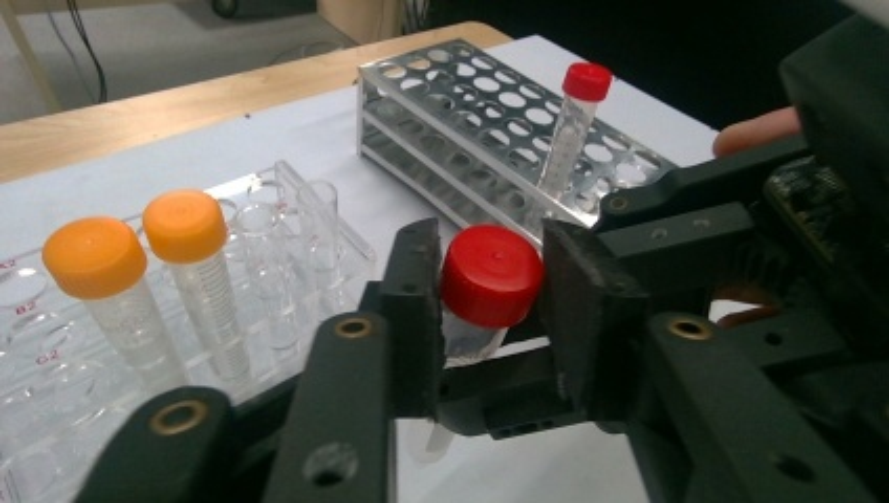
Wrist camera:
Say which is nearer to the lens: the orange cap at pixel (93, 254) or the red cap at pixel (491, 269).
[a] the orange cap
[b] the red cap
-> [b] the red cap
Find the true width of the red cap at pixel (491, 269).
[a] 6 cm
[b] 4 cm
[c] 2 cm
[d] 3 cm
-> [c] 2 cm
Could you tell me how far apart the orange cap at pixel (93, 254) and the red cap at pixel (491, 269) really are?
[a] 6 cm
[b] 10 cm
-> [b] 10 cm
